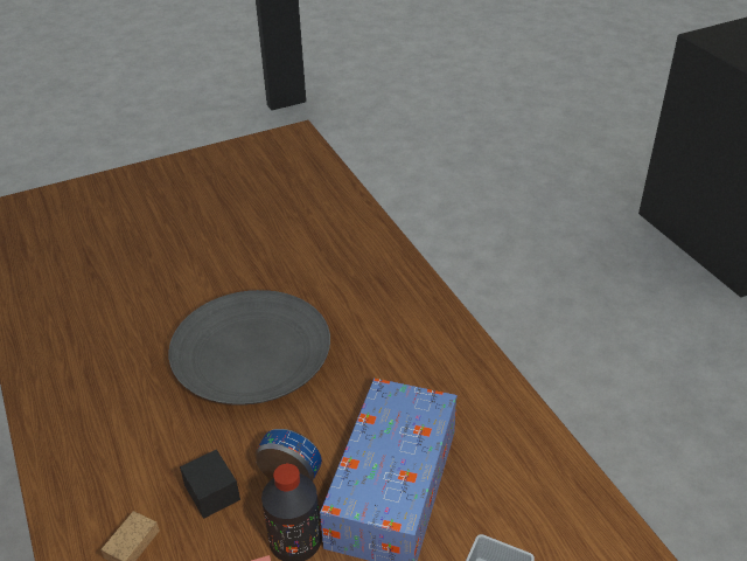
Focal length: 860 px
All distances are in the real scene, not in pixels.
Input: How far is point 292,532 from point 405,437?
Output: ~19 centimeters
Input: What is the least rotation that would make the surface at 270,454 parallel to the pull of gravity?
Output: ~2°
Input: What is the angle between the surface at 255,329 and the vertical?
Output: ~90°
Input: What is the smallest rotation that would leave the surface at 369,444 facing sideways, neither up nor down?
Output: ~90°
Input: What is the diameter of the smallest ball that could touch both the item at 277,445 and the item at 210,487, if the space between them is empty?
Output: ~4 centimeters
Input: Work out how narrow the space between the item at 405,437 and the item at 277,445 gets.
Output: ~4 centimeters
